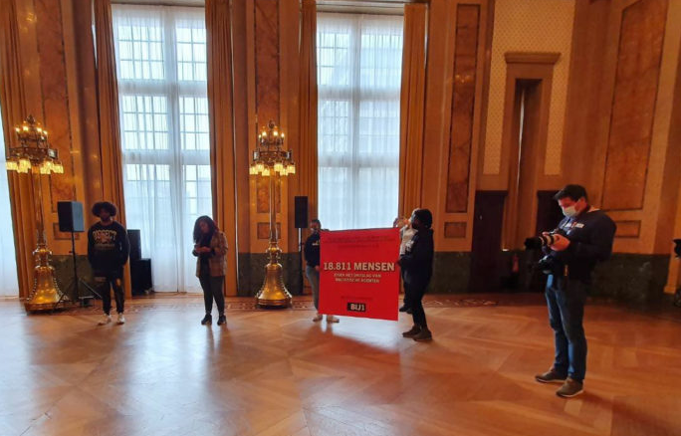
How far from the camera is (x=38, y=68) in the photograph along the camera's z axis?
5122 millimetres

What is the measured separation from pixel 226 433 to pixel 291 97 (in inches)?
213

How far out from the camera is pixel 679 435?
2.70 metres

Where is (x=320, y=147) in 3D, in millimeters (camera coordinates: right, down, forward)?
(-479, -1308, 6786)

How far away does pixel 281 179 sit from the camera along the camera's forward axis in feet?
20.6

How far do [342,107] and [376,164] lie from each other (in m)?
1.26

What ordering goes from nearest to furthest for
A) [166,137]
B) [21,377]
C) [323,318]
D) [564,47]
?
[21,377]
[323,318]
[166,137]
[564,47]

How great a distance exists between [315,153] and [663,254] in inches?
224

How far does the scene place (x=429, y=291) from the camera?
7079mm

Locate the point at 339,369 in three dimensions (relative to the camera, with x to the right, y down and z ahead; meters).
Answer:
(-0.06, 1.41, 3.33)

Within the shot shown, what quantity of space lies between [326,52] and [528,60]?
143 inches

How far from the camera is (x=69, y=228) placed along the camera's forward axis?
15.3 ft

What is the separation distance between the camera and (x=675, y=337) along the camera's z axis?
190 inches

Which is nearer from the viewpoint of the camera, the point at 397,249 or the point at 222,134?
the point at 397,249

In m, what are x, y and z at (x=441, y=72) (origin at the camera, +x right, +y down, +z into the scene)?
(1.69, -2.61, 6.92)

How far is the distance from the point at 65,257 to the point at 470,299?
7.02 m

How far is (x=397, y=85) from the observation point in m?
7.02

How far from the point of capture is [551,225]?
24.5ft

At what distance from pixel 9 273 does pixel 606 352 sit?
8.82m

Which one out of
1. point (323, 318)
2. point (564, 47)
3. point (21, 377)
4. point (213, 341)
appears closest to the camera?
point (21, 377)

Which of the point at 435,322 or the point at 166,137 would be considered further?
the point at 166,137

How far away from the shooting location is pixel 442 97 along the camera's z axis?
6.93m

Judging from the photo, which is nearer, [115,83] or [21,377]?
[21,377]
